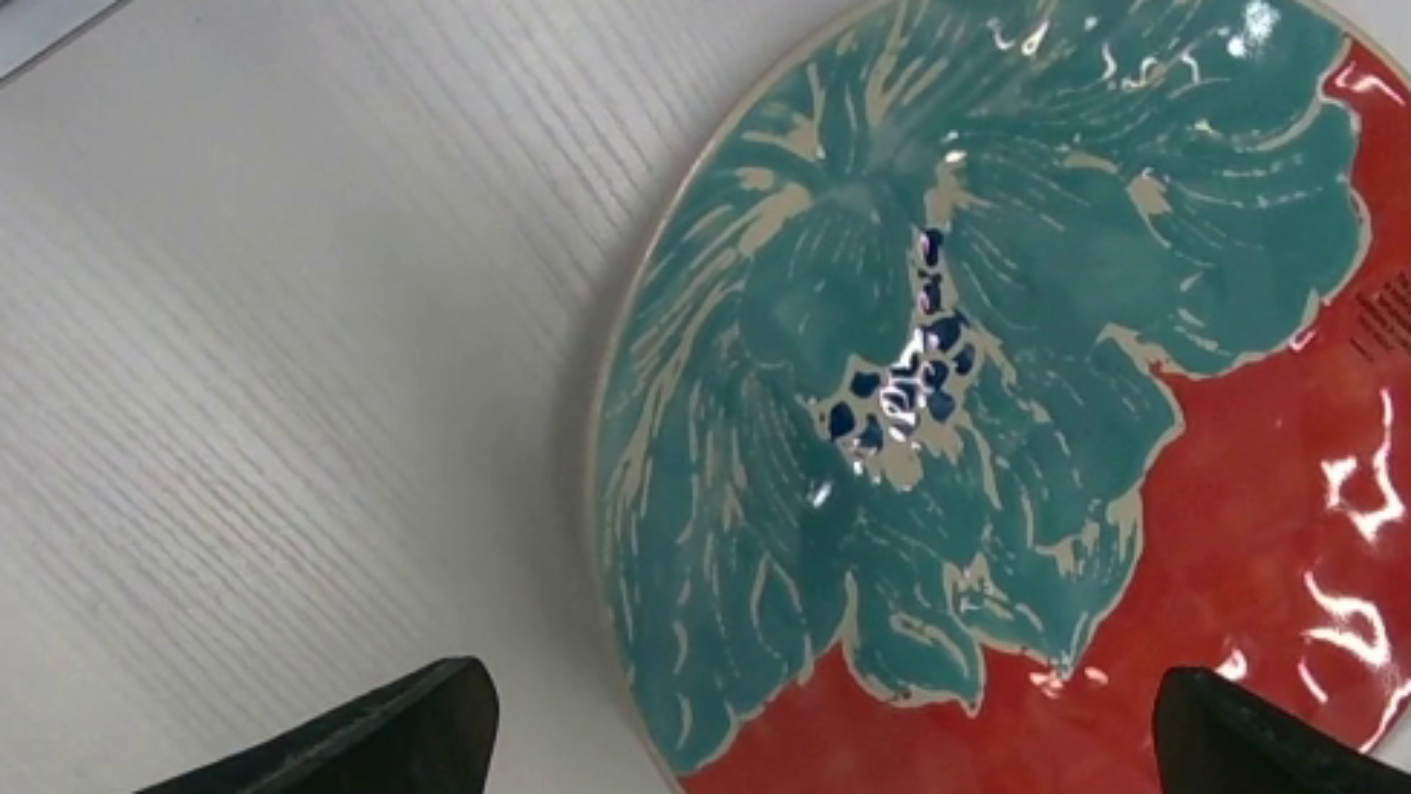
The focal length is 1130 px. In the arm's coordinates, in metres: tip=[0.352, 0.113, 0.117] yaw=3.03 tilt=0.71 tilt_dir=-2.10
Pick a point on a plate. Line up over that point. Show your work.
Plate: pixel (1060, 347)
Where the gripper would land: (702, 542)
Error right in the image ≈ 0.079 m
Error up in the image ≈ 0.037 m
Image right, in the arm's axes = (cos(yaw), sin(yaw)) = (cos(3.03), sin(3.03)) = (-0.994, 0.111)
Image up, in the arm's axes = (-sin(yaw), cos(yaw)) = (-0.111, -0.994)
Move = error right · image right + error up · image up = 0.079 · (-0.994, 0.111) + 0.037 · (-0.111, -0.994) = (-0.083, -0.028) m
Goal = tip + move = (0.352, 0.113) + (-0.083, -0.028) = (0.269, 0.085) m
Length of the move = √((-0.083)² + (-0.028)²) = 0.088 m
Already lined up (within 0.02 m)? 0.088 ≥ 0.02, so no
